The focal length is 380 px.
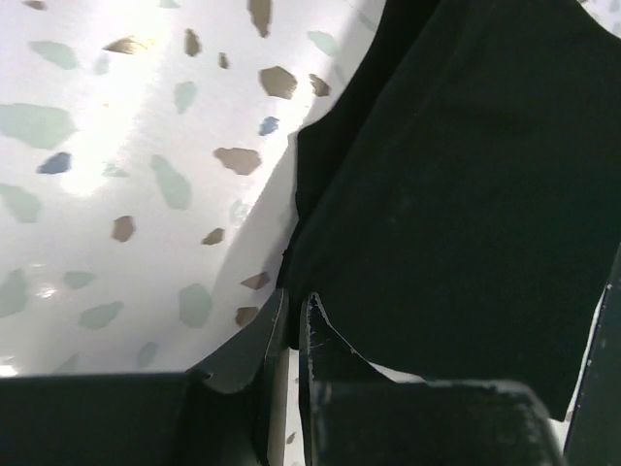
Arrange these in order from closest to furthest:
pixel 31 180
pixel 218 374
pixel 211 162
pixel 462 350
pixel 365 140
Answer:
pixel 218 374
pixel 31 180
pixel 211 162
pixel 365 140
pixel 462 350

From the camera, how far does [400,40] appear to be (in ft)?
0.652

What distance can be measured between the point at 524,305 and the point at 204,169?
0.723 feet

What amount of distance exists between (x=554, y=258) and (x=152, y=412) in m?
0.290

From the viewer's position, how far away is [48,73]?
13.3 centimetres

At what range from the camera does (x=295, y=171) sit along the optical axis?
0.179 metres

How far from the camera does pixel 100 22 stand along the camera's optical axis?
0.139 metres

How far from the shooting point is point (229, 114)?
0.535 ft

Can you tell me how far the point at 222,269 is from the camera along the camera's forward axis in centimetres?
16.6

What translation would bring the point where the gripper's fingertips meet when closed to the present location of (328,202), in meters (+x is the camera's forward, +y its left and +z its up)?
(0.031, -0.014, 0.040)

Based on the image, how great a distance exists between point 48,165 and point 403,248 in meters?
0.165

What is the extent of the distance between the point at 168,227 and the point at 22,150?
55mm

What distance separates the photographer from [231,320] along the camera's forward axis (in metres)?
0.170

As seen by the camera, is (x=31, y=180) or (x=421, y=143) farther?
(x=421, y=143)

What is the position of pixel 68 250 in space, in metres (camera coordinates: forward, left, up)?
(0.139, 0.092, -0.005)

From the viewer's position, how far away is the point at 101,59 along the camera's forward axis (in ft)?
0.458

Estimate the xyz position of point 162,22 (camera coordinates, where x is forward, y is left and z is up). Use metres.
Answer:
(0.148, 0.061, 0.085)

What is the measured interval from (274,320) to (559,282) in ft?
0.784

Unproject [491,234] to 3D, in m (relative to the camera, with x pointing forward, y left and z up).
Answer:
(0.235, -0.109, 0.001)

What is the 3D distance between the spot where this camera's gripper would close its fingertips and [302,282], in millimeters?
29

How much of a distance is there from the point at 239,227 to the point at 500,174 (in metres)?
0.165

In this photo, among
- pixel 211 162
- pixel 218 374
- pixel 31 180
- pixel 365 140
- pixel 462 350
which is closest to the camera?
pixel 218 374

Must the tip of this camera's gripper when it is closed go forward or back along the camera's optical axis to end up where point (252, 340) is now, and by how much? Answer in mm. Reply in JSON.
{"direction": "back", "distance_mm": 54}

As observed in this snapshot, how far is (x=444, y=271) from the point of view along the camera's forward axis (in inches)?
8.72

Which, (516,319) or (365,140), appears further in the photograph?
(516,319)

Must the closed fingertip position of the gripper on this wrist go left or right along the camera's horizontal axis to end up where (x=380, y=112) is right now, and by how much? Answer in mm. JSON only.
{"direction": "right", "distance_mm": 40}
